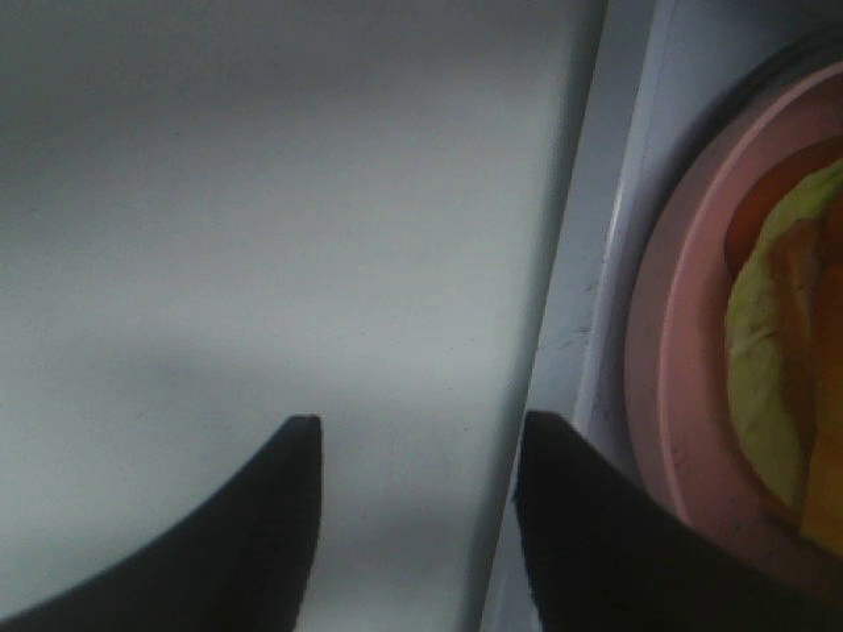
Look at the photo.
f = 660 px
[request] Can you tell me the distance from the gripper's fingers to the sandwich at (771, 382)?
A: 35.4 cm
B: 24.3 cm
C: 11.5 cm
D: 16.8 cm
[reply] D: 16.8 cm
